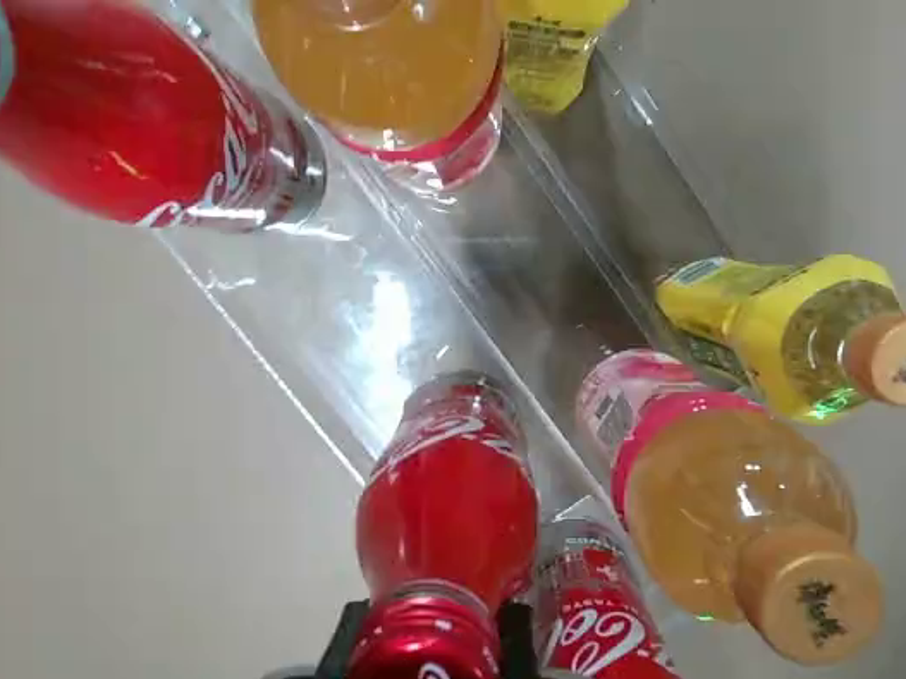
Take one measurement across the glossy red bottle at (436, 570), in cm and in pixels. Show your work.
Real span ≈ 3.9 cm
Opposite edges: (362, 565), (522, 577)
Apparent span = √((522 - 362)² + (577 - 565)²) = 160 px
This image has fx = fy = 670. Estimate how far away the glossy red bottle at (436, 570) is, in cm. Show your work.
Depth = focal length · real span / apparent span = 670 · 3.9 / 160 = 16.3 cm
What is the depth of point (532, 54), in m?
0.287
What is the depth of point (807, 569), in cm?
15.3
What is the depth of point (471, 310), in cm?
42.7
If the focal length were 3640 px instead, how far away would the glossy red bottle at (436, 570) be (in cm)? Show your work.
Depth = focal length · real span / apparent span = 3640 · 3.9 / 160 = 88.7 cm
